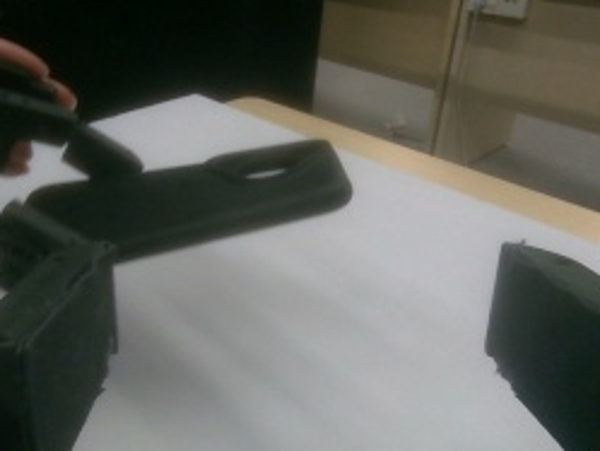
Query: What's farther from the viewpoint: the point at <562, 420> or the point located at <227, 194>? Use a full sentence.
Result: Of the two, the point at <562, 420> and the point located at <227, 194>, the farther is the point located at <227, 194>.
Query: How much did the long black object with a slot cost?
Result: I can't tell its price from the photo.
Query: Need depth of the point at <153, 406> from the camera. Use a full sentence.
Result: The camera sees the point at <153, 406> at a depth of 25.7cm.
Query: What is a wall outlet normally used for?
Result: It is normally used to supply electricity to devices that are plugged in.
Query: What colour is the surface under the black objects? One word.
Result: White.
